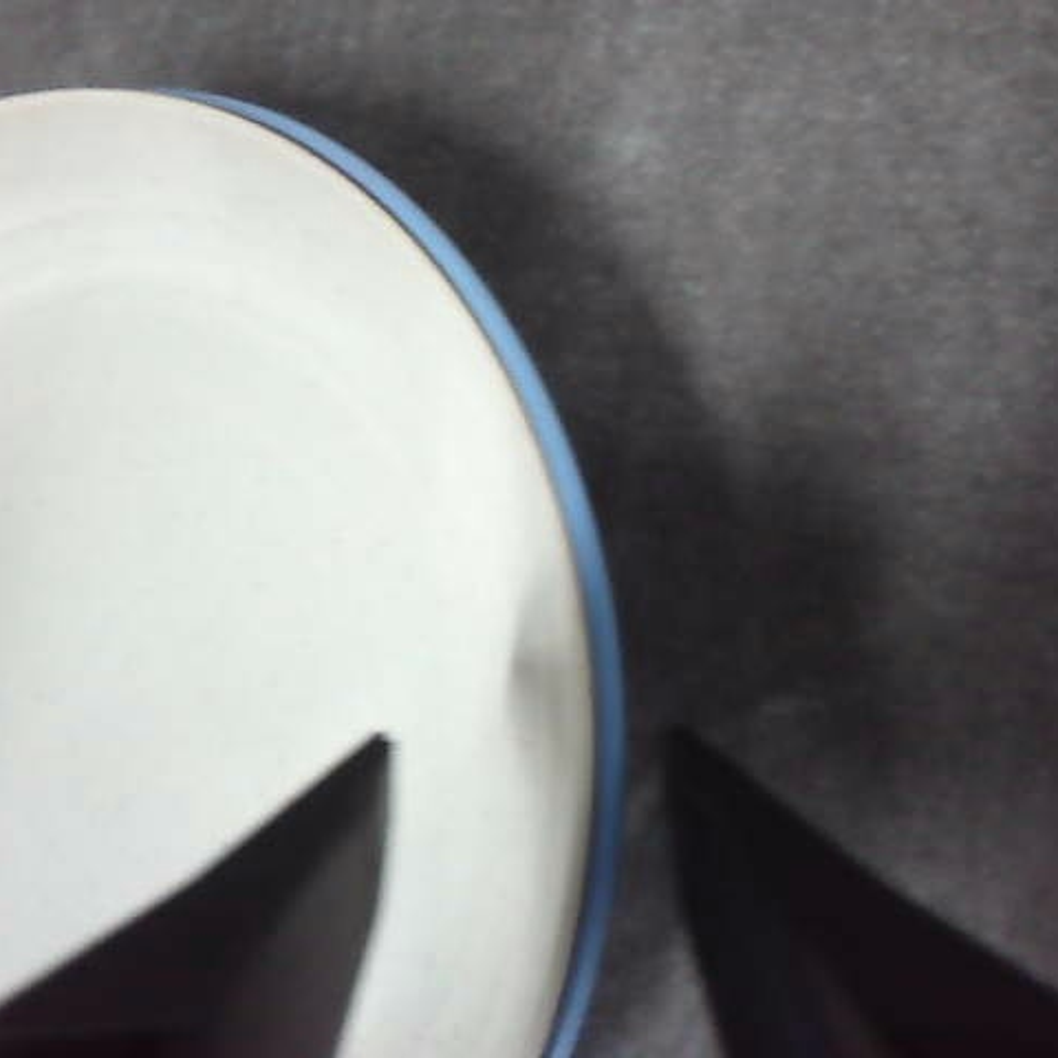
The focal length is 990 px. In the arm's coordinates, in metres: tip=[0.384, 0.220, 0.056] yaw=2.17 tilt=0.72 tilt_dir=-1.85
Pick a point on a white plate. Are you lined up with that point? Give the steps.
White plate: at (135, 554)
Spot straight below the gripper: (545, 763)
Offset right in the picture ~ -0.086 m
Offset up in the picture ~ 0.032 m
Picture right, in the arm's axes = (cos(yaw), sin(yaw)) = (cos(2.17), sin(2.17)) = (-0.564, 0.826)
Picture up, in the arm's axes = (-sin(yaw), cos(yaw)) = (-0.826, -0.564)
Move = offset right * picture right + offset up * picture up = -0.086 * (-0.564, 0.826) + 0.032 * (-0.826, -0.564) = (0.022, -0.089) m
New position = tip + move = (0.384, 0.220) + (0.022, -0.089) = (0.406, 0.131) m
Length of the move = sqrt(0.022**2 + (-0.089)**2) = 0.092 m
Lined up (within 0.02 m)? 0.092 >= 0.02, so no
